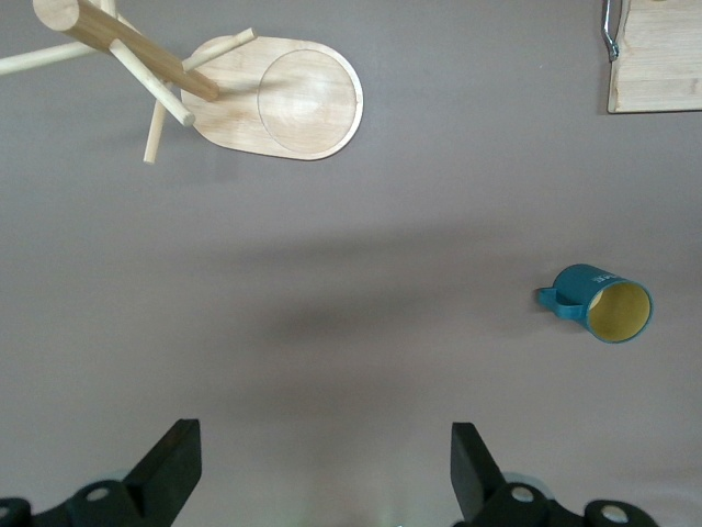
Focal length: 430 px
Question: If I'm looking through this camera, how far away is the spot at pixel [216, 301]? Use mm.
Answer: 574mm, roughly.

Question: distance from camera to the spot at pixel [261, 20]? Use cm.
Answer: It's 49.1cm away.

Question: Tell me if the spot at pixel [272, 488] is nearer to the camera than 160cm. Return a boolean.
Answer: true

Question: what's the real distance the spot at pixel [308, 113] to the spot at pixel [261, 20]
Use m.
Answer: Estimated: 0.116m.

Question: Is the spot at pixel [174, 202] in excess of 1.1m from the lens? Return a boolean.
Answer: false

